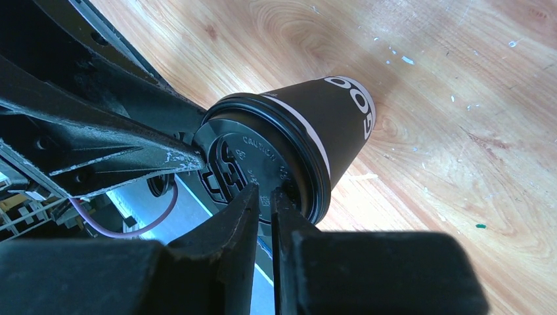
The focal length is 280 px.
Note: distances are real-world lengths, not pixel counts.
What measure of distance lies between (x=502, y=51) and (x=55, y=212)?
5.224 metres

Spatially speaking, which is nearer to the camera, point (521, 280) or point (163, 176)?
point (521, 280)

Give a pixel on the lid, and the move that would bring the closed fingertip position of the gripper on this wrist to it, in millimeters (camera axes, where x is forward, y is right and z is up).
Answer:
(243, 164), offset (4, -12, 13)

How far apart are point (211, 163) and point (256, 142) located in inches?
1.58

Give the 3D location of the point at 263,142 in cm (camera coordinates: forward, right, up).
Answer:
(13.4, -0.6, 0.6)

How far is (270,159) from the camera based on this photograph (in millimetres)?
137

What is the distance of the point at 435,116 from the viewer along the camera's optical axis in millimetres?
193

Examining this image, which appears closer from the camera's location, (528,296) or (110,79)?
(110,79)

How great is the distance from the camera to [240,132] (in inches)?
5.52

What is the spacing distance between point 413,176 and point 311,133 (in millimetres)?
127

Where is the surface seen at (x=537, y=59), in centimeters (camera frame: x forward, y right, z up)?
(15.0, 14.0, 5.2)

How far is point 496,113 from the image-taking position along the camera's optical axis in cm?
17.1

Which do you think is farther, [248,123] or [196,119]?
[196,119]

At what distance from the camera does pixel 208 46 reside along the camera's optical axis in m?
0.305

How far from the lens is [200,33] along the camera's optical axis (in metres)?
0.305

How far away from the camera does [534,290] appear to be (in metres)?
0.201

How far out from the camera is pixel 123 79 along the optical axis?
0.526 feet

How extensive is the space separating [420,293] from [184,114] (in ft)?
0.561
